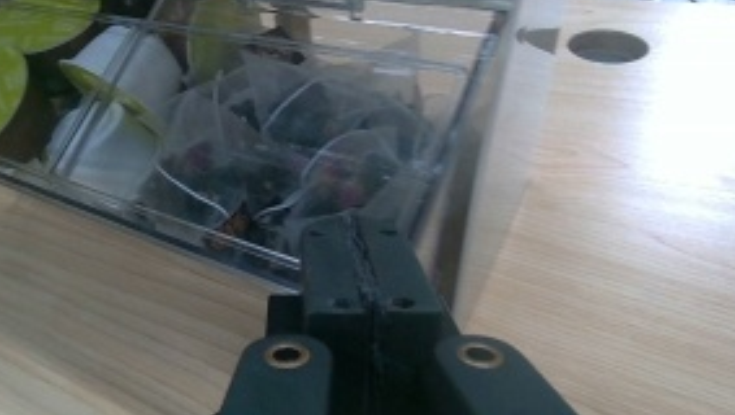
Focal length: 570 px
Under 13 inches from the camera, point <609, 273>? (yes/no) Yes.
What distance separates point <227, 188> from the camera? About 7.4 inches.
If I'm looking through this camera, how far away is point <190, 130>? About 8.0 inches.
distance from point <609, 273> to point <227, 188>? About 6.6 inches.
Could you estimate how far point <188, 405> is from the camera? About 8.2 inches.
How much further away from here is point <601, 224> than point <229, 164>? About 3.1 inches.
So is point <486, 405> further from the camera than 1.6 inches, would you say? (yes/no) Yes.
